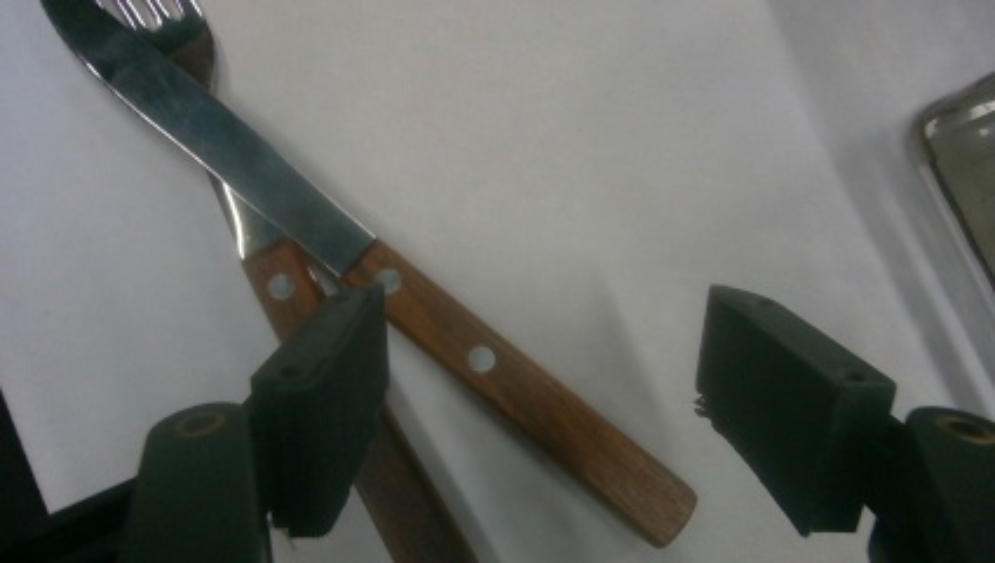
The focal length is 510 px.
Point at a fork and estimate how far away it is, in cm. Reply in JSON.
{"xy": [416, 524], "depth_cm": 11.7}
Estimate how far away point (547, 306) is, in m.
0.131
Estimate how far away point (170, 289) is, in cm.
12.5
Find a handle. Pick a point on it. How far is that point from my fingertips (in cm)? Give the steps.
Where the fingertips would meet: at (537, 311), depth ≈ 11.2 cm
Handle: at (590, 446), depth ≈ 11.8 cm
Forward = object depth - fingertip depth = 11.8 - 11.2 = 0.6 cm
Right of the fingertips ≈ 1.3 cm
Down from the fingertips ≈ 3.2 cm
Total distance = √(forward² + right² + down²) = √(0.6² + 1.3² + 3.2²) = 3.5 cm
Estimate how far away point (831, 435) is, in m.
0.065
